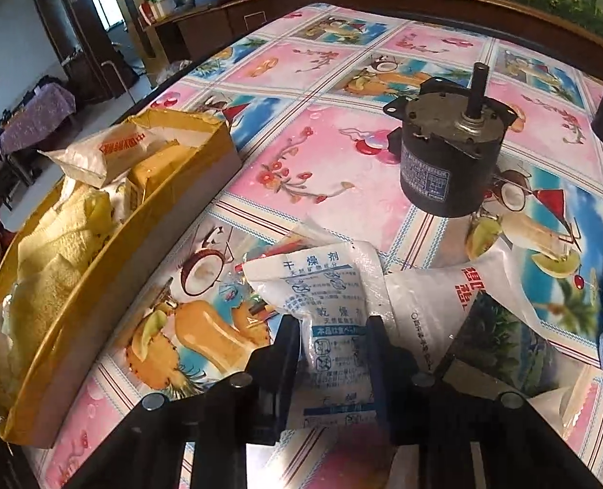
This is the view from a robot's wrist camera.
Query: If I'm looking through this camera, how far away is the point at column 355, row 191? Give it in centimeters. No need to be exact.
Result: 19
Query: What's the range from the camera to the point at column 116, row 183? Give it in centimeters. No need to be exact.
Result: 19
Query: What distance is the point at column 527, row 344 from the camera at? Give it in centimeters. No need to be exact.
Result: 10
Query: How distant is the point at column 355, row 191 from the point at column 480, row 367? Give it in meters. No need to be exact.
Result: 0.13
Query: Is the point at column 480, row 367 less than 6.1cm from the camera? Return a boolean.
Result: false
